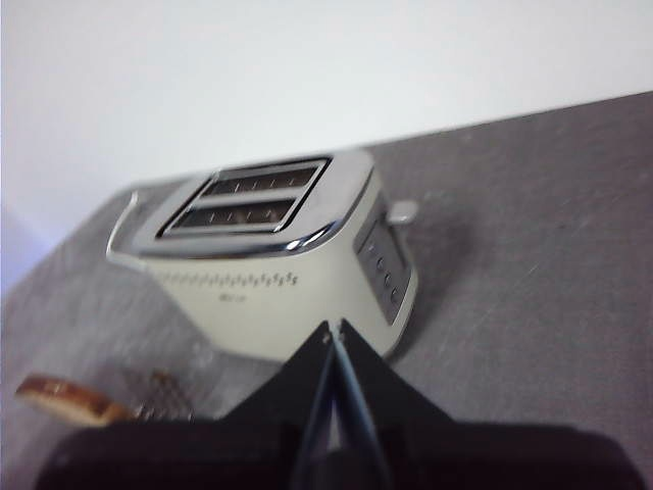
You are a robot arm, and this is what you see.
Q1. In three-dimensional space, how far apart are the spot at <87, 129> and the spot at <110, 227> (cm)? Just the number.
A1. 26.0

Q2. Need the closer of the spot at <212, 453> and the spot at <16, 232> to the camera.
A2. spot at <212, 453>

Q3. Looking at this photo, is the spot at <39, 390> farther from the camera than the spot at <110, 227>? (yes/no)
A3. No.

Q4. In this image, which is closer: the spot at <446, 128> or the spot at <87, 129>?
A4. spot at <446, 128>

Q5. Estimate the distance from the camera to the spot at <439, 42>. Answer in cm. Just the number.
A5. 69.0

